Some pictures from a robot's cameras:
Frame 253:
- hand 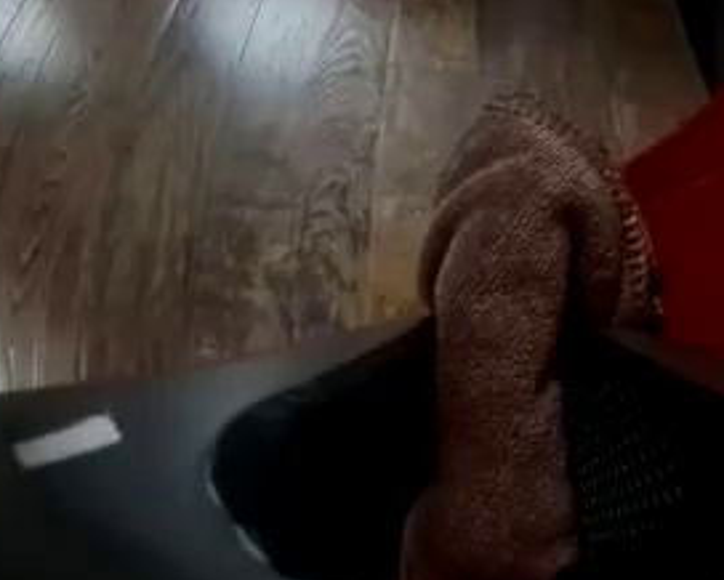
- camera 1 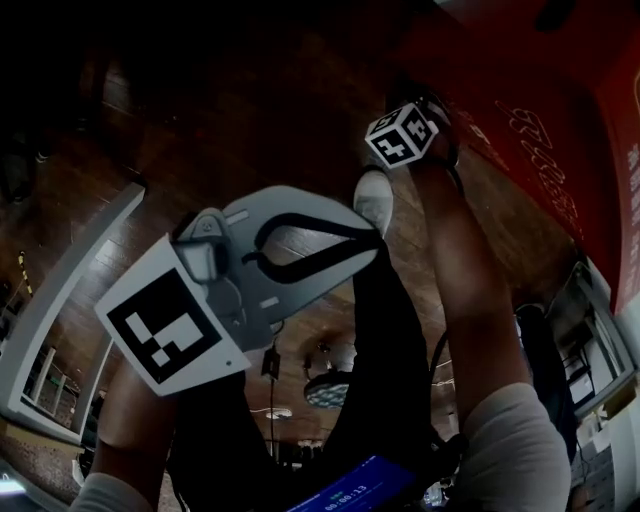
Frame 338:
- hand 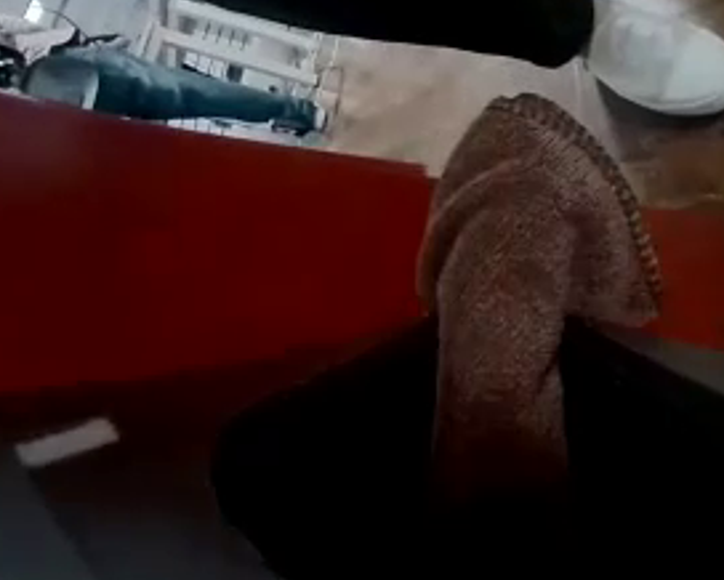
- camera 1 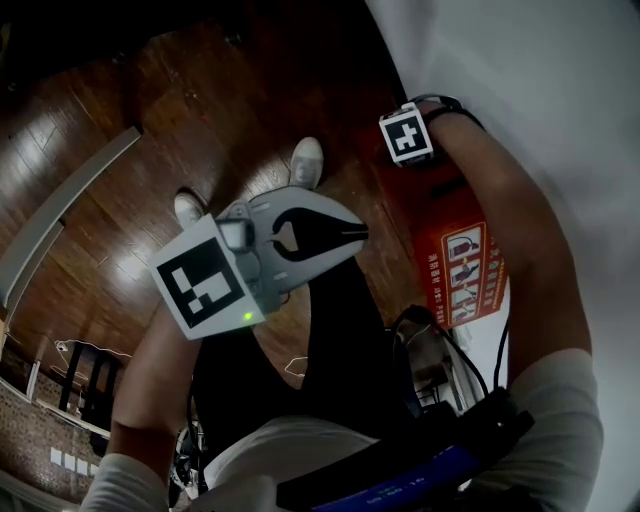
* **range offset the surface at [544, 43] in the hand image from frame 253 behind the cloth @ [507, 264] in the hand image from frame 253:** 11.9 cm
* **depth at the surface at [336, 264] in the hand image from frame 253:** 21.8 cm
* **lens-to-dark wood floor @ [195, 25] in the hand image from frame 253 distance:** 23.6 cm
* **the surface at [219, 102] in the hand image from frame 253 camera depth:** 23.0 cm
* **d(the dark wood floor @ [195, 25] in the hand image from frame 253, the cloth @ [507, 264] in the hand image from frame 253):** 26.2 cm
